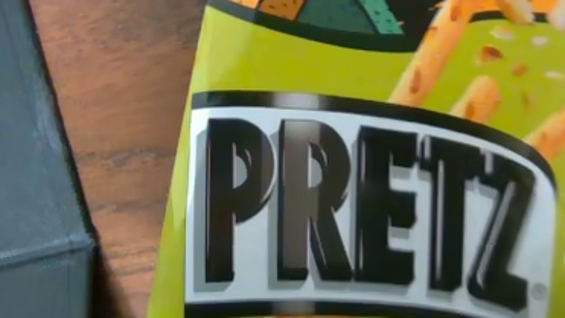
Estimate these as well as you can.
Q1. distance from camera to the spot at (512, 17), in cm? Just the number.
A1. 7.2

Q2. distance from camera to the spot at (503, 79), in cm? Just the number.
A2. 7.2

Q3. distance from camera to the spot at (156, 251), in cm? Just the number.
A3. 12.8

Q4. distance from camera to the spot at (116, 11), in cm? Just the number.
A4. 12.5

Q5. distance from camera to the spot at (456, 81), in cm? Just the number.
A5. 7.4

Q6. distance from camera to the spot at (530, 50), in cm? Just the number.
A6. 7.1

